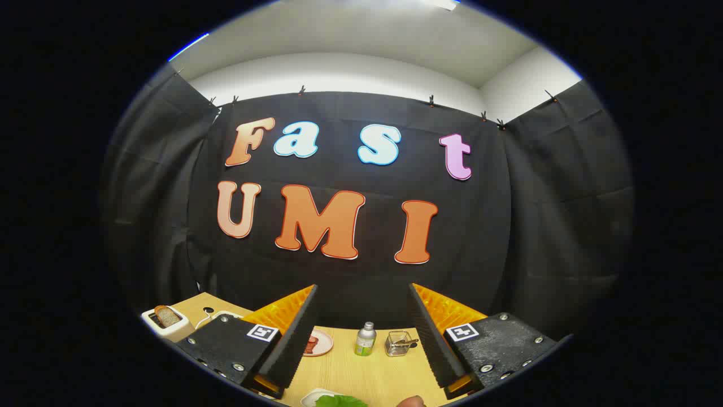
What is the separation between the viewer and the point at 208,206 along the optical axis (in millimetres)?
774

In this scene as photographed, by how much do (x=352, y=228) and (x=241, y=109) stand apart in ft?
3.674

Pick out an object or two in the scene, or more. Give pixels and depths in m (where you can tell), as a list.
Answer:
- wire basket (399, 343)
- white tray (313, 395)
- white toaster (165, 323)
- small metal bottle (366, 339): 0.443 m
- wooden table (361, 373)
- pink plate (319, 343): 0.512 m

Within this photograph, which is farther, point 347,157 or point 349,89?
point 349,89

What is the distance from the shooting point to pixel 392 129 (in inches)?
31.52

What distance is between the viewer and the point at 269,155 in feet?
2.595

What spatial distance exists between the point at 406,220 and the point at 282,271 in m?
0.620

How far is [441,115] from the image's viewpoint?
0.815m

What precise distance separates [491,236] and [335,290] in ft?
2.619

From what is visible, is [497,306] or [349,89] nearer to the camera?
[497,306]

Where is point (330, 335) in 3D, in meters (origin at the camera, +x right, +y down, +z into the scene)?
(-0.152, 0.593, 0.591)

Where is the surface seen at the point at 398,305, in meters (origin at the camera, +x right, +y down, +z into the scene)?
(0.146, 0.500, 0.743)

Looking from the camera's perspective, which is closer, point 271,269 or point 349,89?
point 271,269

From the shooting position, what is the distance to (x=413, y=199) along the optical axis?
2.549ft

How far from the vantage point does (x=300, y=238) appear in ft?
2.528

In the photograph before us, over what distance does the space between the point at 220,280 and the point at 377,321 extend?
929mm

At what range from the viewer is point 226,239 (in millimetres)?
768

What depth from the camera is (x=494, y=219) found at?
76.5cm
